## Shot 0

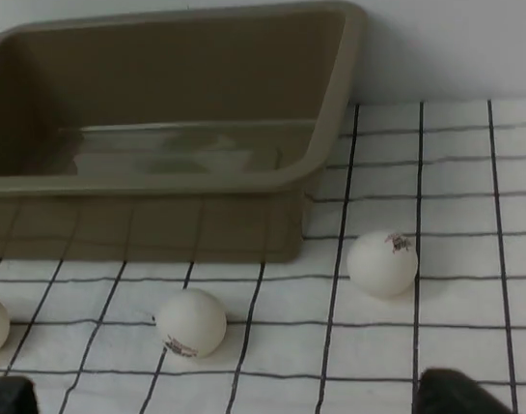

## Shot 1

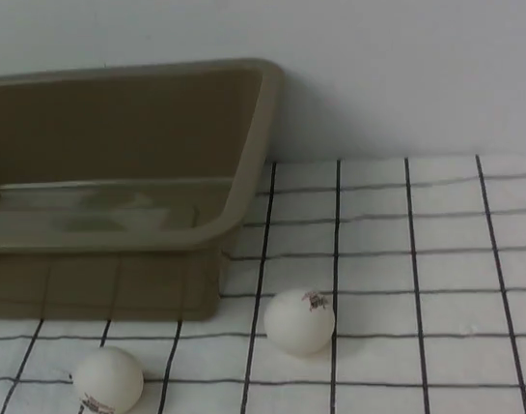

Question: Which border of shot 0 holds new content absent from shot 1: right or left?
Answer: Left.

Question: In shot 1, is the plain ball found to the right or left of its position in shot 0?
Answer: Left.

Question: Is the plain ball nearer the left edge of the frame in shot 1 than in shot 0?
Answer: Yes.

